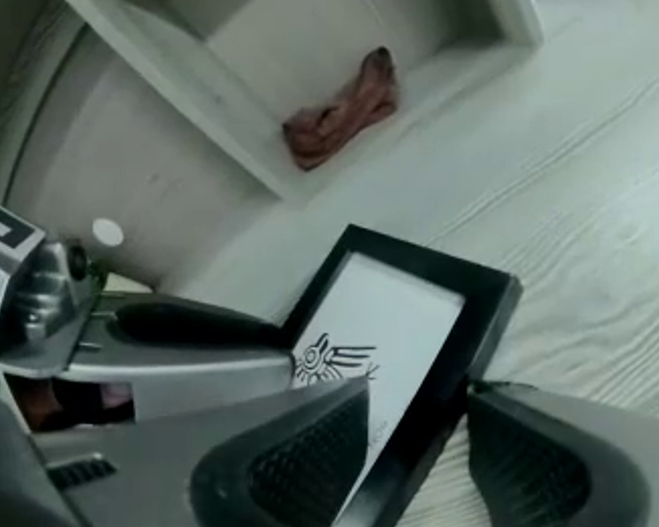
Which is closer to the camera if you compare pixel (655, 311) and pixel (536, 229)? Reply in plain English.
That's pixel (655, 311).
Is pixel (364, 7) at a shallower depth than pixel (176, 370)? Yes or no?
No
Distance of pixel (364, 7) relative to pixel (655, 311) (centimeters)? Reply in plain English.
Roughly 35.9 cm.
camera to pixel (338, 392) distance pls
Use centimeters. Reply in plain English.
Approximately 10.3 cm.
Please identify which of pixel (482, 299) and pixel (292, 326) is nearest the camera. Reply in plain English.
Pixel (482, 299), by the look of it.
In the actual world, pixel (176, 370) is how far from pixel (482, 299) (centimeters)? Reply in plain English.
It's about 12.9 cm.
